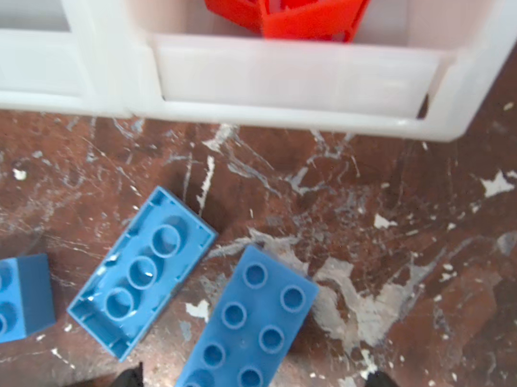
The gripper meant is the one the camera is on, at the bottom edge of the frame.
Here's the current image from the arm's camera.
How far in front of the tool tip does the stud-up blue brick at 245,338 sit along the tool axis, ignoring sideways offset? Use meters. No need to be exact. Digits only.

0.03

